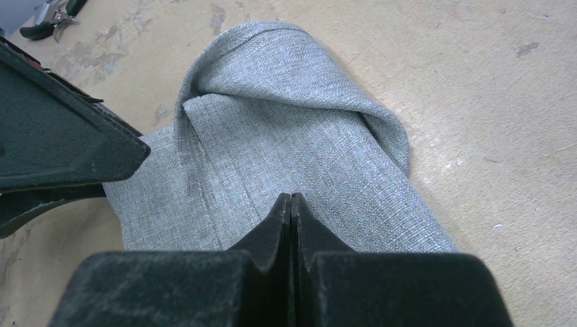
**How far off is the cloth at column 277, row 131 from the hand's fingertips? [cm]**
3.8 cm.

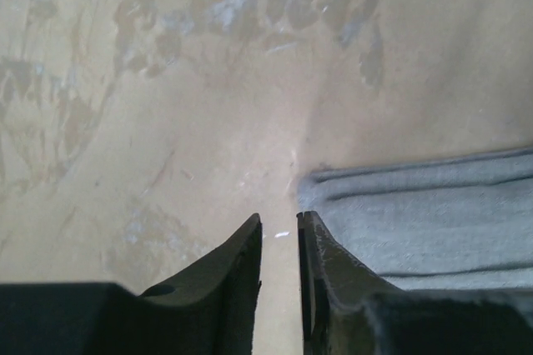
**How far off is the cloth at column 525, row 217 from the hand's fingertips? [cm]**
13.5 cm.

